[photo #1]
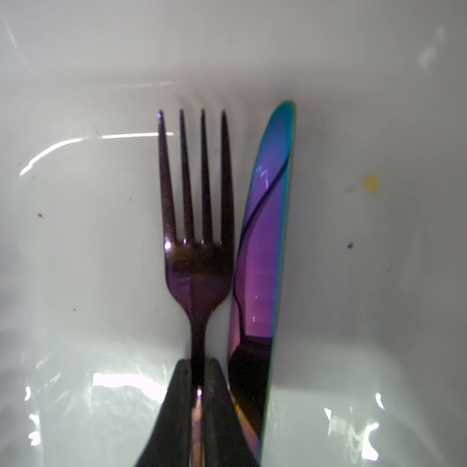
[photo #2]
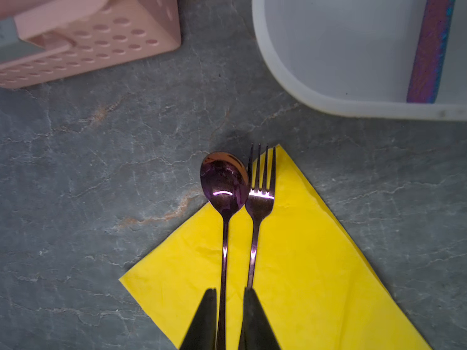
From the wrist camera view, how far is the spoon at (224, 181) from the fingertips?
8.0 cm
